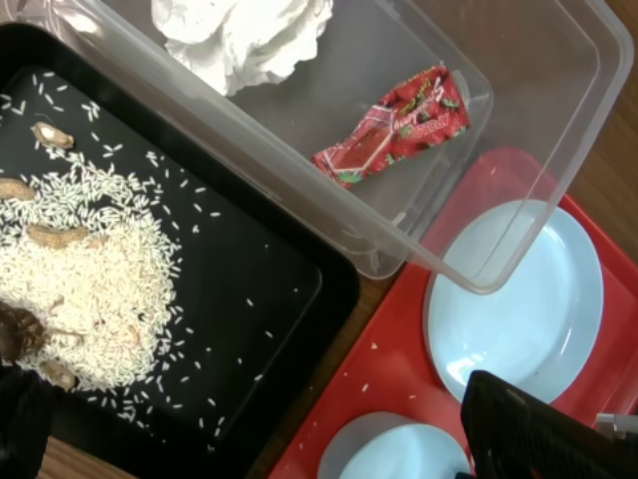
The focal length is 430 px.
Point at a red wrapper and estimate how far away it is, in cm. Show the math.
Position in the image: (418, 117)
Edges: (376, 105), (401, 158)
Size in pixels = √((401 − 376)² + (158 − 105)²) = 59 px
Actual size ≈ 4.2 cm
Depth = focal length × actual size / size in pixels = 430 × 4.2 / 59 = 30.6 cm
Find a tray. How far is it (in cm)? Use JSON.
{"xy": [258, 264], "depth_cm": 31.3}
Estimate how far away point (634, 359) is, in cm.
42.5
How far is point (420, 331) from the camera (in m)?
0.355
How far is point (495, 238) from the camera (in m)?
0.260
